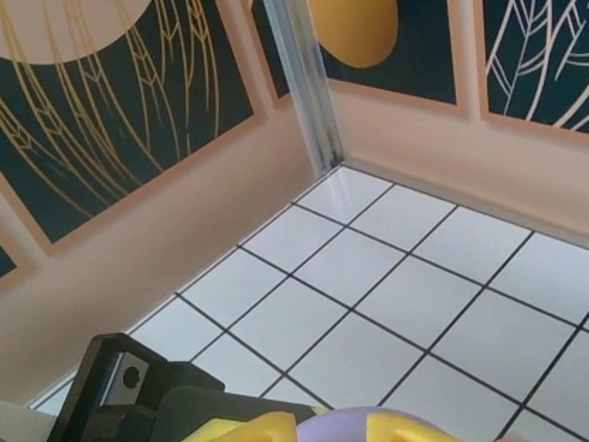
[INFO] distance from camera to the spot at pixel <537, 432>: 43.4 centimetres
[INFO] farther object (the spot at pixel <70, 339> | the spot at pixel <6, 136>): the spot at pixel <70, 339>
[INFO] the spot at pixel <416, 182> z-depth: 73.9 centimetres
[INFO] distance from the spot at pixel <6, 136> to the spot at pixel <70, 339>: 24.9 centimetres
